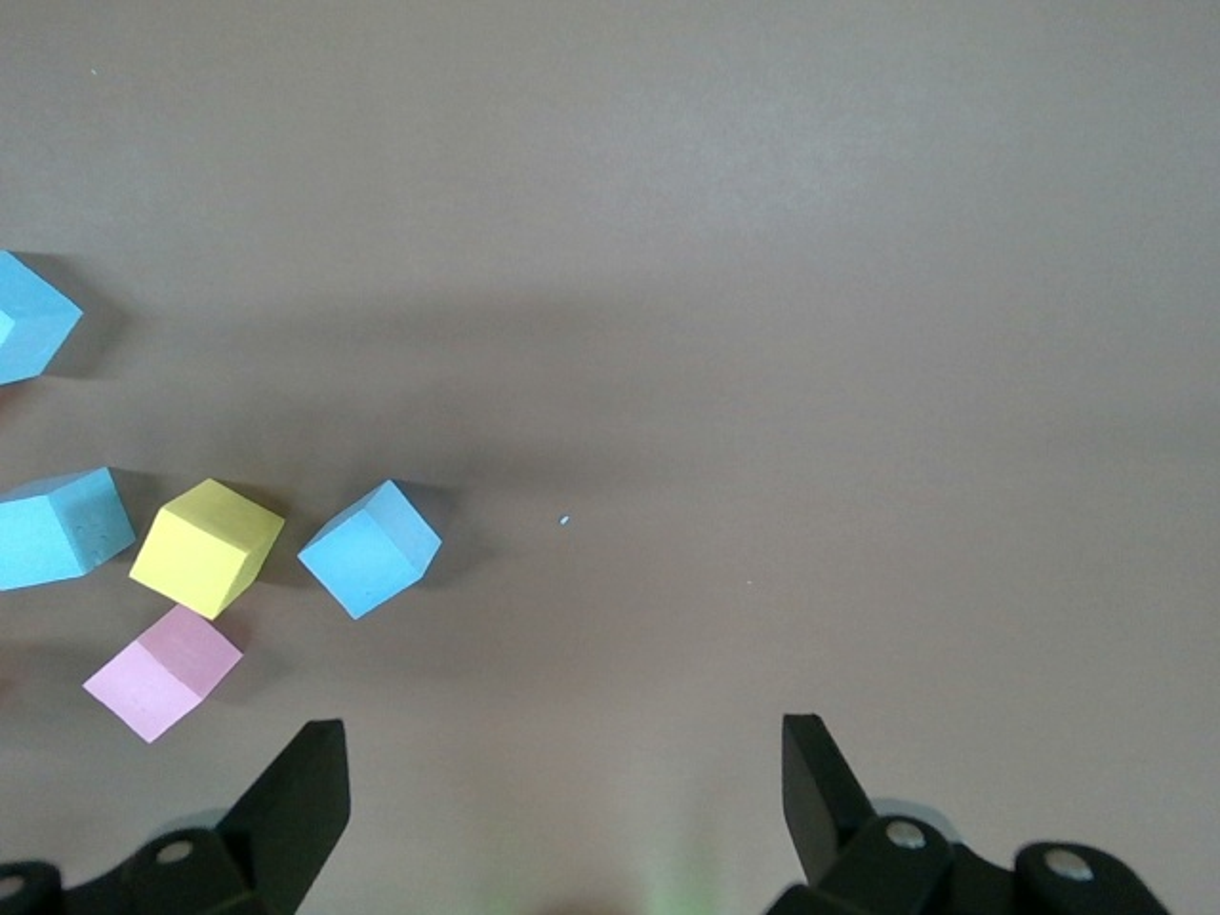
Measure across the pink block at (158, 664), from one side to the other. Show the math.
Actual size ≈ 6.0 cm
Edges: (138, 641), (194, 706)
Apparent size = sqrt((194 - 138)^2 + (706 - 641)^2) = 86 px
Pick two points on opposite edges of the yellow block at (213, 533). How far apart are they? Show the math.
Actual size ≈ 8.3 cm
Edges: (177, 602), (235, 492)
Apparent size = sqrt((235 - 177)^2 + (602 - 492)^2) = 124 px
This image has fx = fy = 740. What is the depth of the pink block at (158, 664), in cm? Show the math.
Distance = focal length * actual size / apparent size = 740 * 6.0 / 86 = 51.6 cm
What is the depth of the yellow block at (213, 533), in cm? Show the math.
Distance = focal length * actual size / apparent size = 740 * 8.3 / 124 = 49.5 cm
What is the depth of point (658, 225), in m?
0.477
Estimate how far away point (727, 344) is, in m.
0.500
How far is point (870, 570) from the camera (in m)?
0.550
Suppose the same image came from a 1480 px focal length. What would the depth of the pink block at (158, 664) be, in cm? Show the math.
Distance = focal length * actual size / apparent size = 1480 * 6.0 / 86 = 103.3 cm
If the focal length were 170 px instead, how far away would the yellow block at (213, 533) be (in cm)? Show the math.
Distance = focal length * actual size / apparent size = 170 * 8.3 / 124 = 11.4 cm
